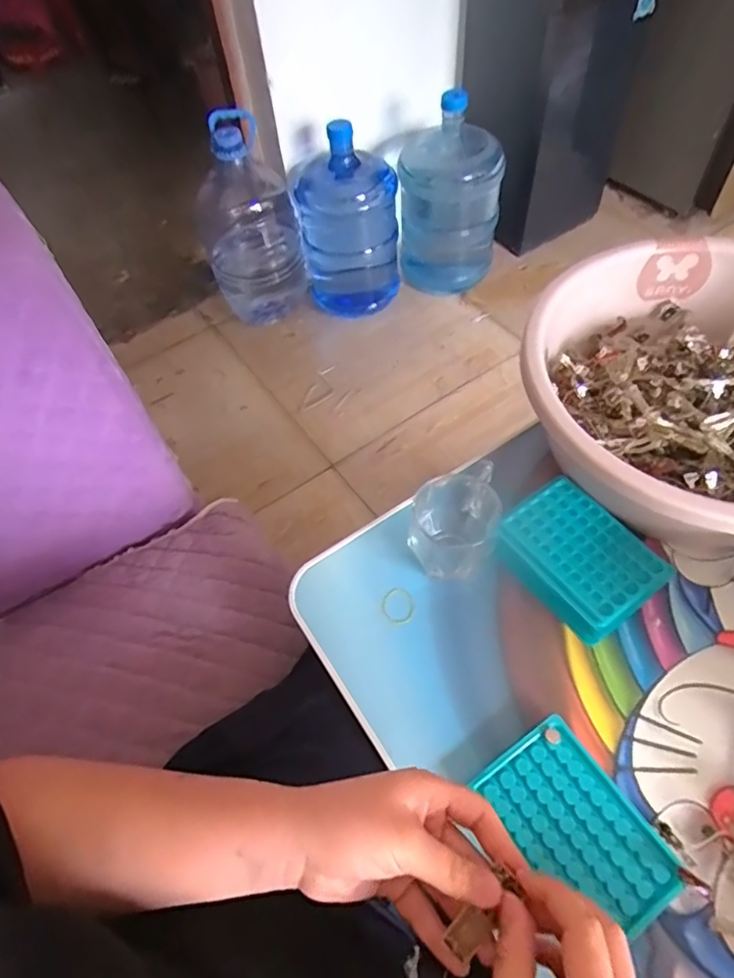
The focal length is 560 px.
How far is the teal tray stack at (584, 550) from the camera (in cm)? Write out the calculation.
Edge pixels: (520, 503), (636, 612)
Actual size ≈ 14.4 cm
Size in pixels = √((636 − 520)² + (612 − 503)²) = 159 px
Distance = focal length × actual size / size in pixels = 560 × 14.4 / 159 = 50.7 cm
